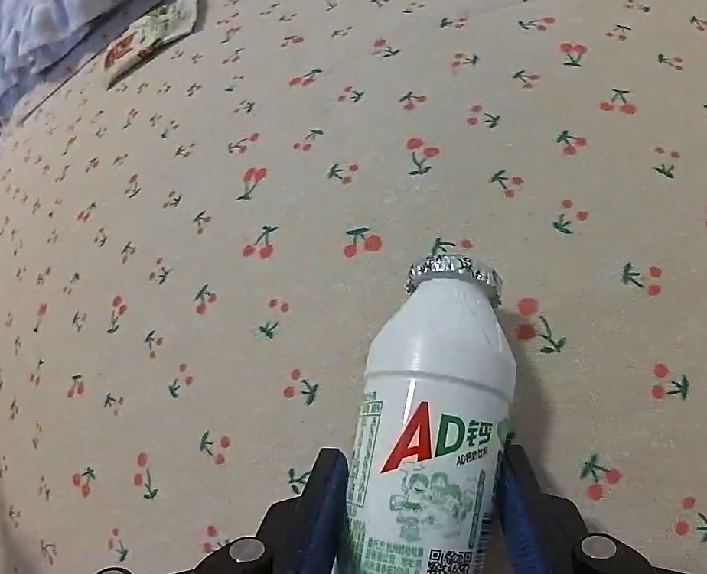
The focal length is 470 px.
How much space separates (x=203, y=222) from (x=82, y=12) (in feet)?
1.124

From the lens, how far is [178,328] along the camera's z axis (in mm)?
181

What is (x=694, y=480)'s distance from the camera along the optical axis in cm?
9.4

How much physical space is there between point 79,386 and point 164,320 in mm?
60

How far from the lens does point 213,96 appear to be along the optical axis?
0.248m

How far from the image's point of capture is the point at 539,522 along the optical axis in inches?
3.07

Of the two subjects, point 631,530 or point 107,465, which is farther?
point 107,465

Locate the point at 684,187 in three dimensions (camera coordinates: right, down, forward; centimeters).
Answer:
(11.0, -3.8, 12.9)

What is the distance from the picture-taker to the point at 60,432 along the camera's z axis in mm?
187

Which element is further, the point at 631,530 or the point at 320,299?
the point at 320,299

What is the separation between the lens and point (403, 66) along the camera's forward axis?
20.1cm

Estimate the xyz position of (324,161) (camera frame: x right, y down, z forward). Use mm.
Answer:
(-13, -52, 190)

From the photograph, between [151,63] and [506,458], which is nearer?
[506,458]

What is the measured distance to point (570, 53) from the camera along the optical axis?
0.564 feet

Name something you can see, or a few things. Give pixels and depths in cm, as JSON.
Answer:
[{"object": "cherry-print tablecloth", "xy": [496, 110], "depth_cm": 17.0}, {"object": "white AD calcium milk bottle", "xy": [431, 416], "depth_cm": 9.6}]

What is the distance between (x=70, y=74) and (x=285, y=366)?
44.0 centimetres

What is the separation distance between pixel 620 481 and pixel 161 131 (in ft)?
0.916

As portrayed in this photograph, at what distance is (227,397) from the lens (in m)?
0.158
